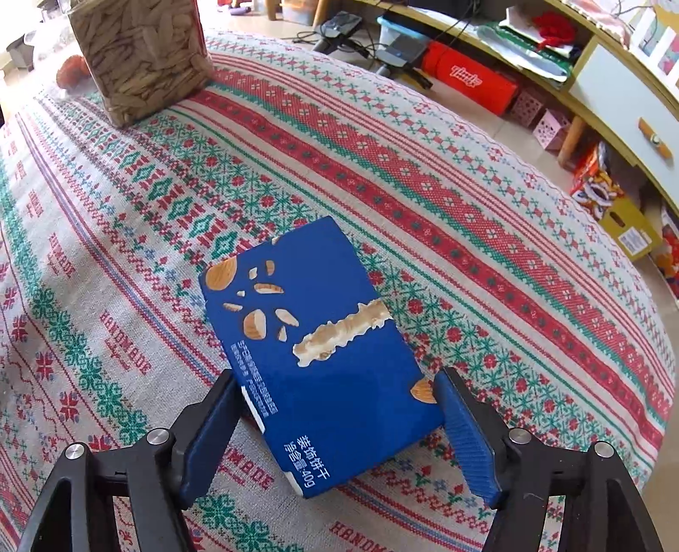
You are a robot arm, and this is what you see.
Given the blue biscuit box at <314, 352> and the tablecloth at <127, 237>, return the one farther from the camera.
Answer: tablecloth
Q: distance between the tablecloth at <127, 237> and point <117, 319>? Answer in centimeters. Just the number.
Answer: 3.8
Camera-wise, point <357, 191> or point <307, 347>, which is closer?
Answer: point <307, 347>
